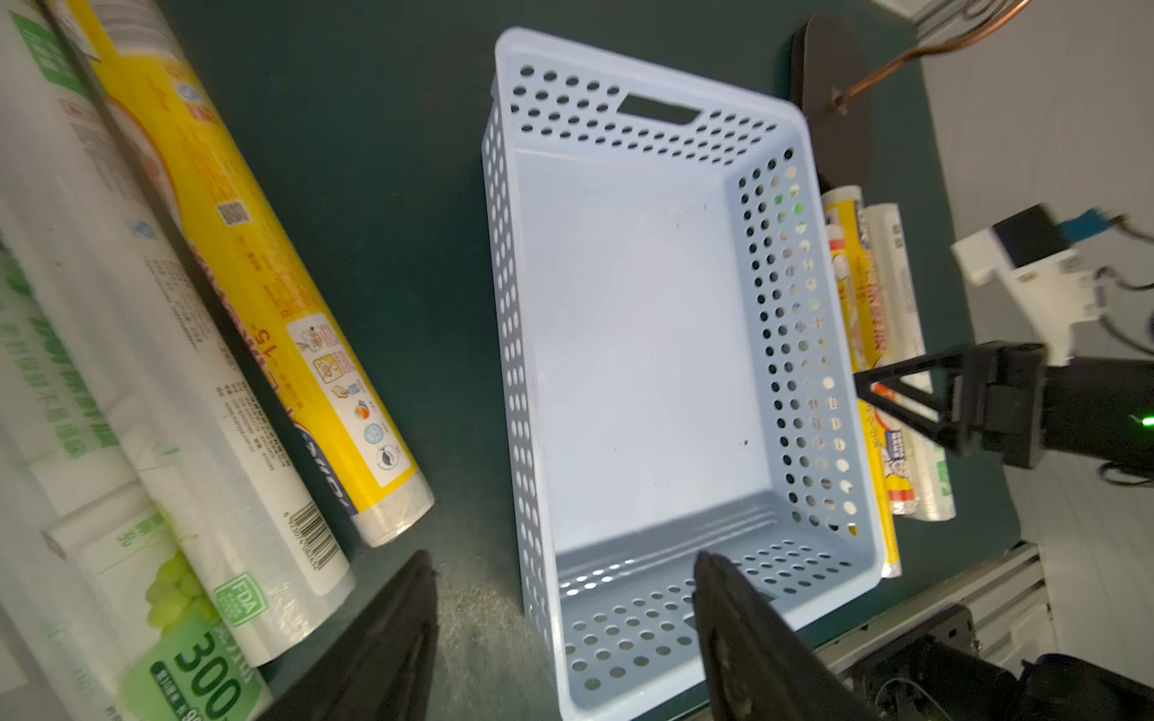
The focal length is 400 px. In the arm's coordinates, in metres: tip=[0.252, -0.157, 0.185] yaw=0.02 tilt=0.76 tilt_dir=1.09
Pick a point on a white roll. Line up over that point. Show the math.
White roll: at (118, 298)
Spot straight below the gripper: (455, 489)
Gap right in the picture ≈ -0.147 m
Gap up in the picture ≈ 0.085 m
Picture right, in the arm's axes = (cos(yaw), sin(yaw)) = (cos(0.02), sin(0.02)) = (1.000, 0.020)
Picture up, in the arm's axes = (-sin(yaw), cos(yaw)) = (-0.020, 1.000)
Move = gap right × picture right + gap up × picture up = -0.147 × (1.000, 0.020) + 0.085 × (-0.020, 1.000) = (-0.149, 0.082) m
Goal = tip + move = (0.252, -0.157) + (-0.149, 0.082) = (0.103, -0.075) m
Length of the move = √((-0.149)² + 0.082²) = 0.170 m
Already lined up (within 0.02 m)? 0.170 ≥ 0.02, so no
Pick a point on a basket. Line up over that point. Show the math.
Basket: at (683, 401)
Spot straight below the gripper: (455, 489)
Gap right in the picture ≈ 0.179 m
Gap up in the picture ≈ 0.055 m
Picture right, in the arm's axes = (cos(yaw), sin(yaw)) = (cos(0.02), sin(0.02)) = (1.000, 0.020)
Picture up, in the arm's axes = (-sin(yaw), cos(yaw)) = (-0.020, 1.000)
Move = gap right × picture right + gap up × picture up = 0.179 × (1.000, 0.020) + 0.055 × (-0.020, 1.000) = (0.178, 0.059) m
Goal = tip + move = (0.252, -0.157) + (0.178, 0.059) = (0.430, -0.098) m
Length of the move = √(0.178² + 0.059²) = 0.188 m
Already lined up (within 0.02 m)? 0.188 ≥ 0.02, so no
